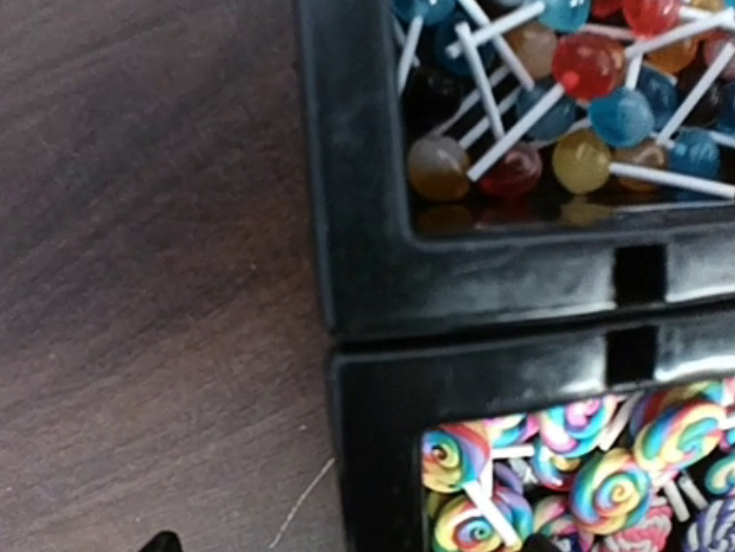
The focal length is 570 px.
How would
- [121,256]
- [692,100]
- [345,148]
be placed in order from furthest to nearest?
[121,256]
[692,100]
[345,148]

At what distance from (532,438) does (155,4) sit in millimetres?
147

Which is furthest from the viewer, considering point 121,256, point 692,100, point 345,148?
point 121,256

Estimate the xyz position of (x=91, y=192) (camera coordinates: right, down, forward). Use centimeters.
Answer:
(-7.0, -2.1, 13.2)

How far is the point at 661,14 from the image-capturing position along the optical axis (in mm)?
106

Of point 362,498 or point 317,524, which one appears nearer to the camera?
point 362,498

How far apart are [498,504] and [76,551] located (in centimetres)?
12.9

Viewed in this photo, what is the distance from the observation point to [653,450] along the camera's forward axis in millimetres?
121

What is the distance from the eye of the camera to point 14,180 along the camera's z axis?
5.12 inches

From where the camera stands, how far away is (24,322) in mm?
136

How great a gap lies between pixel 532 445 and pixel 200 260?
0.096 metres

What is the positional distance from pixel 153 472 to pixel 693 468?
0.158m

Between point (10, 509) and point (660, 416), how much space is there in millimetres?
189

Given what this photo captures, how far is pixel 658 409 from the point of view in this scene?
0.121m

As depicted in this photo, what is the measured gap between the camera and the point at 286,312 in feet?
0.454

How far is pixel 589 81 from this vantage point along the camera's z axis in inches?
4.29

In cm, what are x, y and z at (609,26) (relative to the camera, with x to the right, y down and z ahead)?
(5.9, -6.0, 11.9)

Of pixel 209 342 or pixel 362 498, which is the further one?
pixel 209 342

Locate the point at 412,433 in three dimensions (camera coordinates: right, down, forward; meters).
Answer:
(0.005, 0.017, 0.060)

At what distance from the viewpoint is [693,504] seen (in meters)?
0.146

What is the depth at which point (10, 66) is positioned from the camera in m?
0.125

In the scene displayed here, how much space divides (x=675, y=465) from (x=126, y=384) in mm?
146
